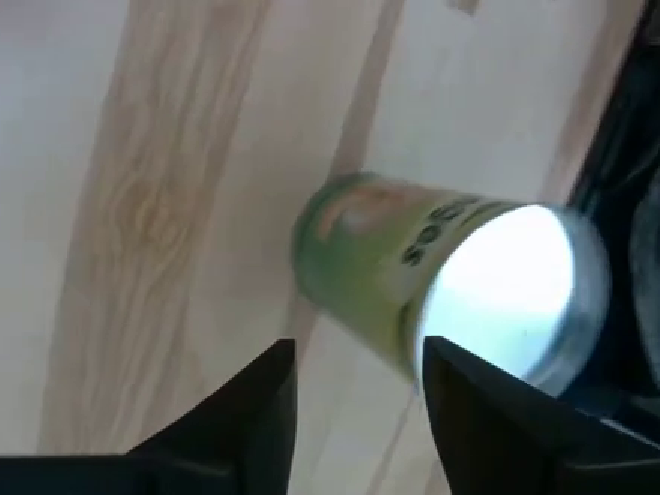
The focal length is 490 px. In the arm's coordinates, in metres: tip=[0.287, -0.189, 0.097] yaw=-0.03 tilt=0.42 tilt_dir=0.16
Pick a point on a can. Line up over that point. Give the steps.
Can: pixel (492, 300)
Where the gripper would land: (239, 258)
Error right in the image ≈ 0.048 m
Error up in the image ≈ 0.003 m
Image right, in the arm's axes = (cos(yaw), sin(yaw)) = (cos(-0.03), sin(-0.03)) = (1.000, -0.030)
Image up, in the arm's axes = (-sin(yaw), cos(yaw)) = (0.030, 1.000)
Move = error right × image right + error up × image up = 0.048 × (1.000, -0.030) + 0.003 × (0.030, 1.000) = (0.048, 0.002) m
Target = tip + move = (0.287, -0.189) + (0.048, 0.002) = (0.335, -0.187) m
Length of the move = √(0.048² + 0.002²) = 0.048 m
Lined up to begin with (within 0.02 m)? 0.048 ≥ 0.02, so no
